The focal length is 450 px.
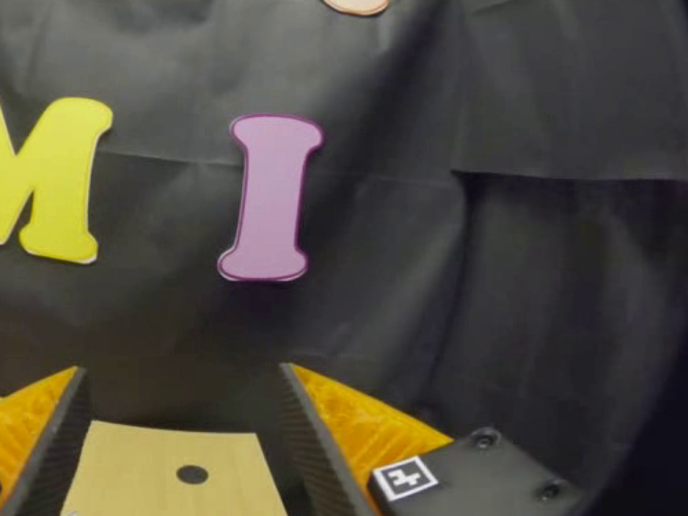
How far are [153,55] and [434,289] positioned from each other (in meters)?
0.74

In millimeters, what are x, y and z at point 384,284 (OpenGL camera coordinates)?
(83, -57, -894)

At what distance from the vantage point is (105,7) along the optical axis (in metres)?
0.61

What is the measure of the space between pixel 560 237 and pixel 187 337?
73.9 centimetres

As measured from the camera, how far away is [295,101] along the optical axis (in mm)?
752

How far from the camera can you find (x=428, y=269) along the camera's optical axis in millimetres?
917

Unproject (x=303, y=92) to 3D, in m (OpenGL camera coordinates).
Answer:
(-0.058, 0.330, -0.754)

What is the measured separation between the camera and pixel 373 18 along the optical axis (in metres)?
0.79

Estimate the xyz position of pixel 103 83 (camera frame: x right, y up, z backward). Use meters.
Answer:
(-0.392, 0.342, -0.633)

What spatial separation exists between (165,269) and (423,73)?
67.5cm

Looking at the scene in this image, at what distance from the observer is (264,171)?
0.75 metres

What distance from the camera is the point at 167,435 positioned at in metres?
0.80

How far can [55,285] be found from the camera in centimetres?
66.9

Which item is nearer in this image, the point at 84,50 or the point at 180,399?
the point at 84,50

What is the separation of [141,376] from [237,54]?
70.9 cm

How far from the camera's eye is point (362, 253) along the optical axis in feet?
2.84

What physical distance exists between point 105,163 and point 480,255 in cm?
77.7

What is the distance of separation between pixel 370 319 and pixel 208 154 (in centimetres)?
47.4

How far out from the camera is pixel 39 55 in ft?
1.90
